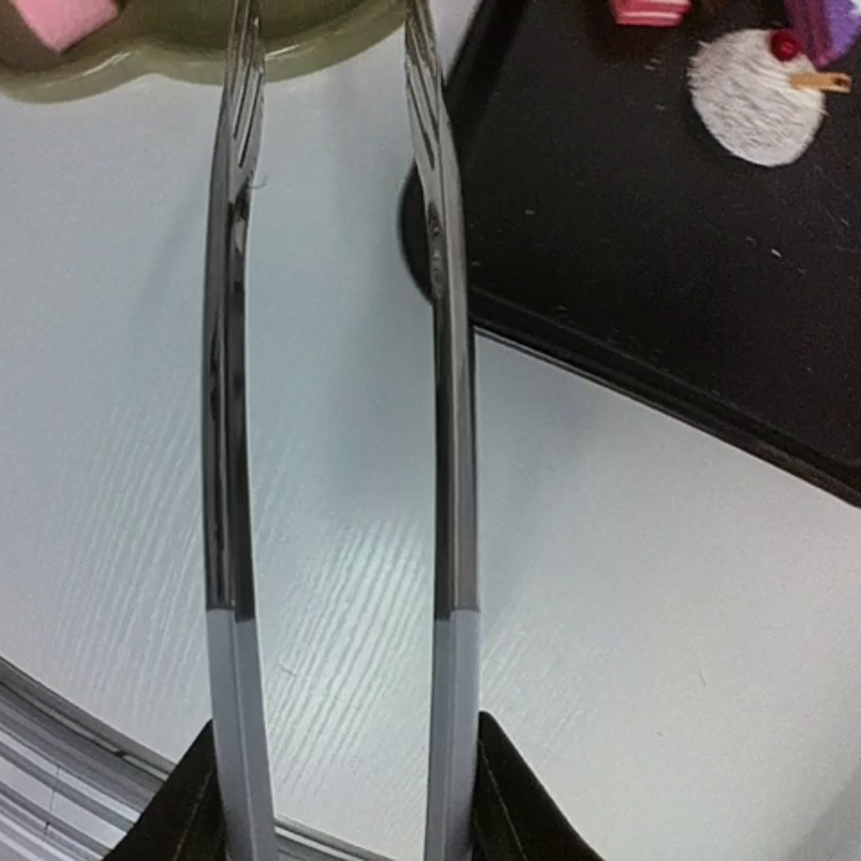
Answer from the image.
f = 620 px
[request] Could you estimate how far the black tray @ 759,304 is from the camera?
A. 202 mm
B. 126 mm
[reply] A
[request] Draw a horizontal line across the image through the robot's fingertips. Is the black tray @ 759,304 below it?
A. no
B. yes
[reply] A
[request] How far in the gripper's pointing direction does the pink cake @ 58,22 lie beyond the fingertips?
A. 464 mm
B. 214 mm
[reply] B
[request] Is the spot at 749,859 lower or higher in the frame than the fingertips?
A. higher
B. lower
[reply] B
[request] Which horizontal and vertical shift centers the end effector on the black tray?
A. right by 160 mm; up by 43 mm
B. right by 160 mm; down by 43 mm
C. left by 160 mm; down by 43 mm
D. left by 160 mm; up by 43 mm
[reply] A
